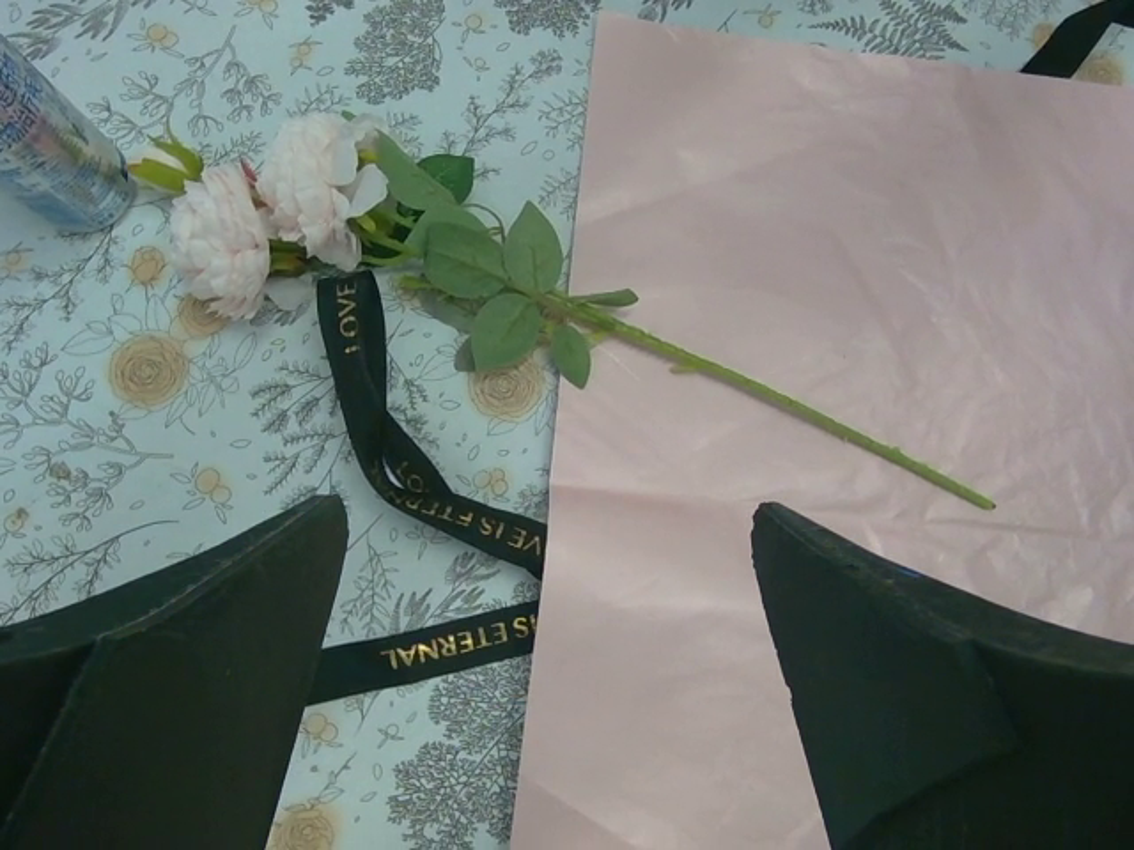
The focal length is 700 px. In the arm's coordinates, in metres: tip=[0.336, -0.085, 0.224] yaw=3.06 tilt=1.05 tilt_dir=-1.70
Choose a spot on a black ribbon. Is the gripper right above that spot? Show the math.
Black ribbon: at (399, 470)
Going straight down, the gripper lands at: (521, 535)
Offset right in the picture ≈ -0.060 m
Offset up in the picture ≈ 0.031 m
Picture right, in the arm's axes = (cos(yaw), sin(yaw)) = (cos(3.06), sin(3.06)) = (-0.997, 0.082)
Picture up, in the arm's axes = (-sin(yaw), cos(yaw)) = (-0.082, -0.997)
Move = offset right · picture right + offset up · picture up = -0.060 · (-0.997, 0.082) + 0.031 · (-0.082, -0.997) = (0.057, -0.036) m
Target = tip + move = (0.336, -0.085) + (0.057, -0.036) = (0.393, -0.121) m
Distance to move = √(0.057² + (-0.036)²) = 0.067 m
Lined up (within 0.02 m)? 0.067 ≥ 0.02, so no
